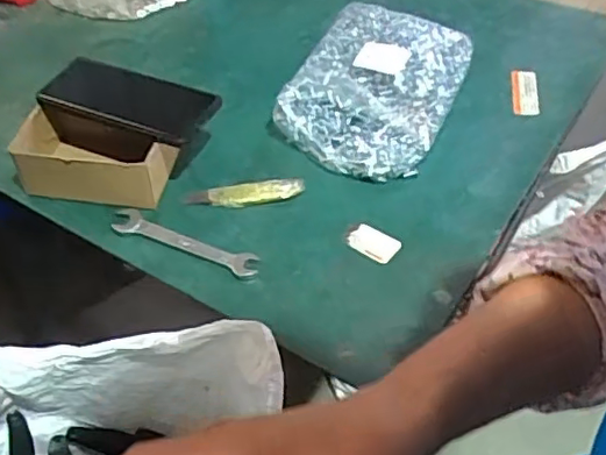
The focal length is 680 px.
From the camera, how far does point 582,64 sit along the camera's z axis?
77.4 centimetres

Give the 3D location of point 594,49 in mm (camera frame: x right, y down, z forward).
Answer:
(326, -198, 790)

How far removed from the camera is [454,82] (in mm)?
721

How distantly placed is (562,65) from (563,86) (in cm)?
3.9

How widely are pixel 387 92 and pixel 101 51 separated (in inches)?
12.44

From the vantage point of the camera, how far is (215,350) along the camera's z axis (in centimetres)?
50.8

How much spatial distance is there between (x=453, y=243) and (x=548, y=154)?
153 millimetres

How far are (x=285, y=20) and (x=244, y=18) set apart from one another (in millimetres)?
52

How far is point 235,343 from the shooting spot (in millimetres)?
496

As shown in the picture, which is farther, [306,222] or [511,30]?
[511,30]

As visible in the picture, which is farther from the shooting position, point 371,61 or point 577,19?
point 577,19

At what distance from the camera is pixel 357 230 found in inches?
23.86

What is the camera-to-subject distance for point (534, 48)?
32.08 inches

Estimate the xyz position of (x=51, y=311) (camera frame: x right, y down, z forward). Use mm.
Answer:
(-278, 93, 742)

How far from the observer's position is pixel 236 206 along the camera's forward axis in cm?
62.3

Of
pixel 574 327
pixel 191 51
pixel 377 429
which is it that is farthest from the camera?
pixel 191 51

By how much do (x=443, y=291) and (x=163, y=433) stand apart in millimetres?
272

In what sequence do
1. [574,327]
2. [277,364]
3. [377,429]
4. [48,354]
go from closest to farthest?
[377,429] → [574,327] → [277,364] → [48,354]

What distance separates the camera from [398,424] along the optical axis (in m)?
0.279

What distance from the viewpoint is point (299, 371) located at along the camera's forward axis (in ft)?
1.680

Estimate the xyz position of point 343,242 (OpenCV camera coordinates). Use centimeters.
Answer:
(3.5, 1.4, 59.5)

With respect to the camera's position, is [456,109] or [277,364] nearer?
[277,364]

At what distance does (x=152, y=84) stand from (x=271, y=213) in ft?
0.532
